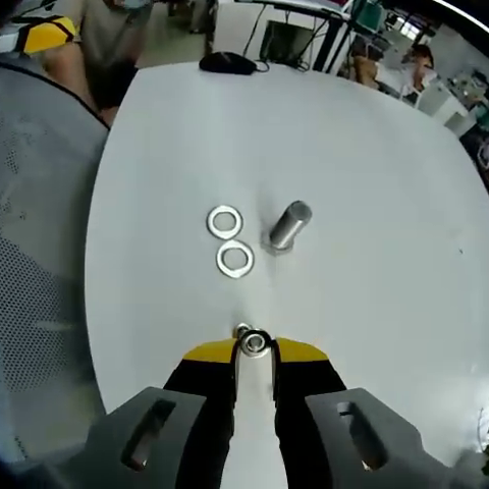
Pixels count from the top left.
- how wide the small washer near [223, 209] is, in centimeters? Roughly is fine. Write numbers in words.
- four centimetres
- Tell me the distance from the viewpoint to the small washer near [223, 209]. Measure in centimeters. Roughly is fine. Write numbers in words.
- twenty-two centimetres
